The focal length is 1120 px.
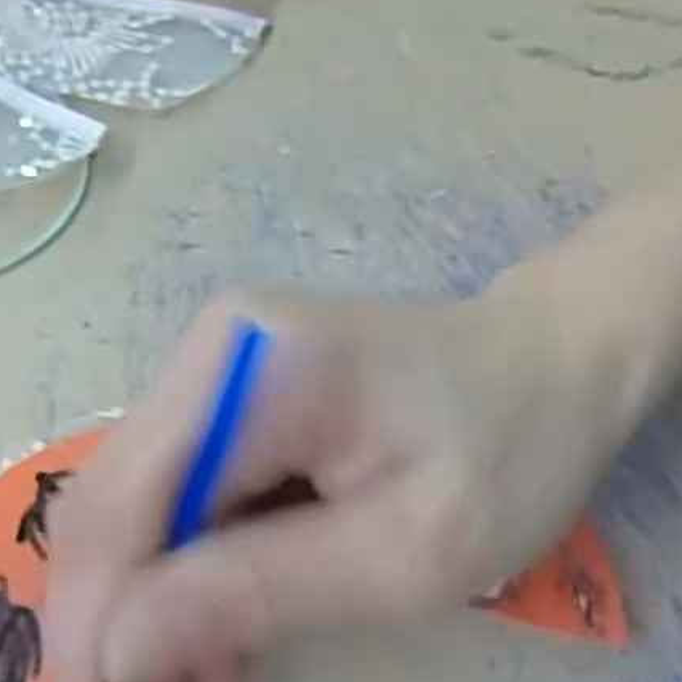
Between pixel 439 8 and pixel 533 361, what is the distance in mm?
168

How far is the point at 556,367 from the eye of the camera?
21.9 centimetres

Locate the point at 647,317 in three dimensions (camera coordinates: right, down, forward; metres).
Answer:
(0.062, -0.005, 0.231)

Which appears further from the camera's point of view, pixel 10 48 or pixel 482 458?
pixel 10 48

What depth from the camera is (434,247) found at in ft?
0.976

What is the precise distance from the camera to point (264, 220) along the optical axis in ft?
0.969

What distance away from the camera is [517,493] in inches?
8.35

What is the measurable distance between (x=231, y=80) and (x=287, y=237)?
0.056 meters

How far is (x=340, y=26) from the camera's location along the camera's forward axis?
0.337 m

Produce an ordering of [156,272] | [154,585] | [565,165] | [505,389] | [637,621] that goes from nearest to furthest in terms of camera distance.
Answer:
1. [154,585]
2. [505,389]
3. [637,621]
4. [156,272]
5. [565,165]

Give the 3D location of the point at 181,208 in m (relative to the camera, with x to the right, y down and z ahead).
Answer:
(-0.042, -0.035, 0.294)

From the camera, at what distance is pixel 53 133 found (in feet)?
0.952

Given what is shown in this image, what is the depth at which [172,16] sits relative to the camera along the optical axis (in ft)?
1.060

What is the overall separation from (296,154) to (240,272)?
43mm

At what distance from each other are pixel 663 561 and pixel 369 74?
157 millimetres

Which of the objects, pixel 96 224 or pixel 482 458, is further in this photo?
pixel 96 224

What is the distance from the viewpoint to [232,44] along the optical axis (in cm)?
32.1

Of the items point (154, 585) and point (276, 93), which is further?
point (276, 93)

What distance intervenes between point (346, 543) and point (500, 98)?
0.572 feet

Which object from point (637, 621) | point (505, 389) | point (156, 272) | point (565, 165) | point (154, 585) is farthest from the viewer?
point (565, 165)

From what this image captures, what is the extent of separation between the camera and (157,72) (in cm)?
31.2

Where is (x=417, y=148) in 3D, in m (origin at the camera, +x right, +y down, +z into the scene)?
(0.022, -0.055, 0.313)

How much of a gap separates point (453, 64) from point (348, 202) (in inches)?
2.51
